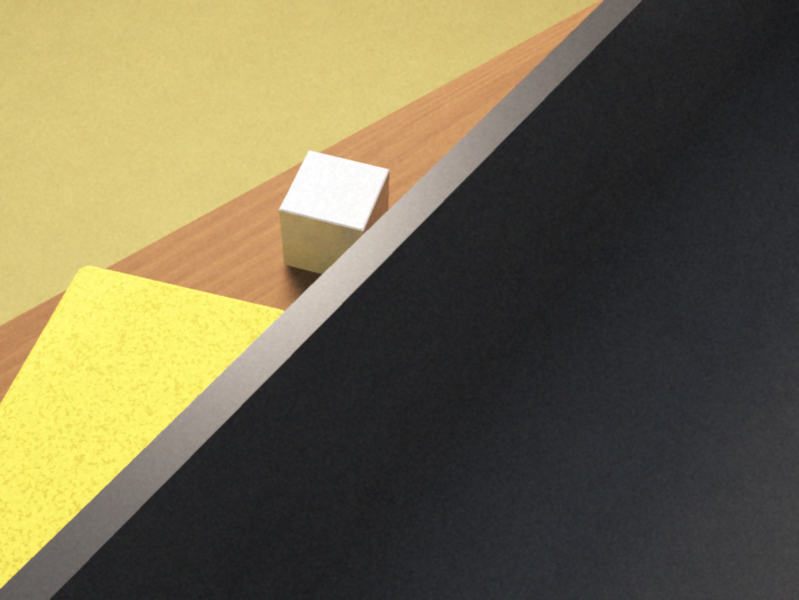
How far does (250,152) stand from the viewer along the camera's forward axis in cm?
124.9

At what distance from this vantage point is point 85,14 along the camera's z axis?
1.40 m

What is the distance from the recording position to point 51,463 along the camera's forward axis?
0.894ft

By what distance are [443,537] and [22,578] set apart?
0.503 feet

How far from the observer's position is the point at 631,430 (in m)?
0.33

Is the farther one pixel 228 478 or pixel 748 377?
pixel 748 377

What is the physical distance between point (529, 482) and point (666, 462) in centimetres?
4.3

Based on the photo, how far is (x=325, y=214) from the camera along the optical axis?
34.4 cm

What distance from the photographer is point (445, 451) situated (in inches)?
12.64

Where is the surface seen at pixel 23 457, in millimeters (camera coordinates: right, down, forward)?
(-97, 41, 273)

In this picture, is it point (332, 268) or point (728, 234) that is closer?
point (332, 268)

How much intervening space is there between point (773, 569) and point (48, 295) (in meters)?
0.94

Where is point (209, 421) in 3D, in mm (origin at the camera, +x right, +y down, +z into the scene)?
(-34, 22, 190)

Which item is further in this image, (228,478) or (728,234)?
(728,234)

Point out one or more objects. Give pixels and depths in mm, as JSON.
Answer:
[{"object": "cube", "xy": [330, 209], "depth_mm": 345}]

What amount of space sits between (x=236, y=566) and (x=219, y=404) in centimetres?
5.5

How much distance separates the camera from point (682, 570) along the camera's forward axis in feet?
0.98

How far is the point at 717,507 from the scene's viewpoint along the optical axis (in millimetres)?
312
